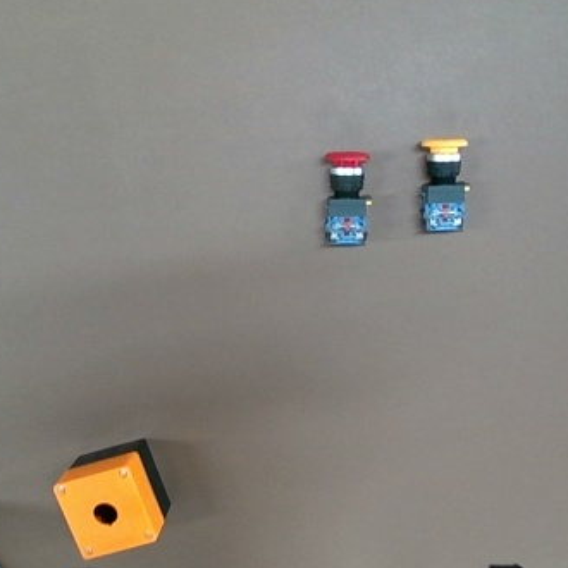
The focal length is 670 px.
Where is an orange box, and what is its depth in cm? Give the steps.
Pixel: (112, 496)
Edge pixels: (66, 519), (161, 482)
Size in the image = sqrt((161 - 66)**2 + (519 - 482)**2) = 102 px
True size ~ 8.8 cm
Distance from the camera = focal length * true size / size in the image = 670 * 8.8 / 102 = 57.8 cm
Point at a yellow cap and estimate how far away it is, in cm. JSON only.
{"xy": [444, 145], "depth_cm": 55.3}
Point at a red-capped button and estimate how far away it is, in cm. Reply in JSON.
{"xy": [341, 157], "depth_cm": 55.5}
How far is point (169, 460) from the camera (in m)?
0.649
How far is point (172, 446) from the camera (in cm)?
64.6
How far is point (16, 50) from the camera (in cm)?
55.2
